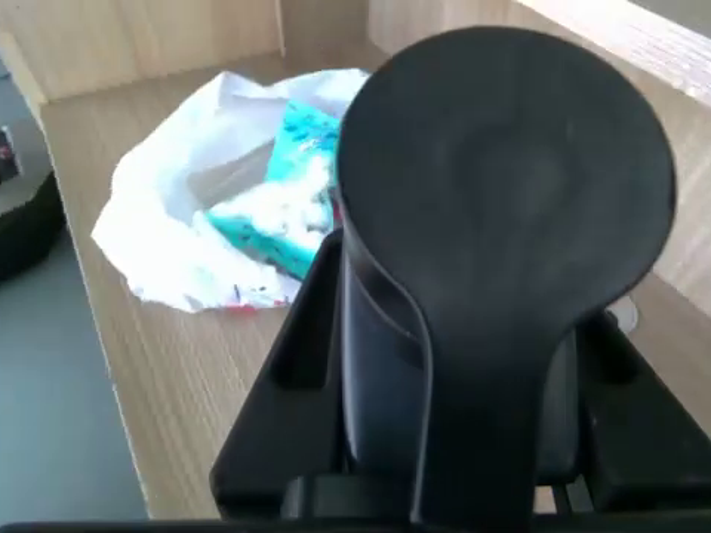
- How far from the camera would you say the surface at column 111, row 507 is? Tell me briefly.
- Depth: 101.5 cm.
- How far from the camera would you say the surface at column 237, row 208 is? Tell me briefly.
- Depth: 47.0 cm.
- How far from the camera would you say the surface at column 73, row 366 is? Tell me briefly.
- Depth: 120.6 cm.
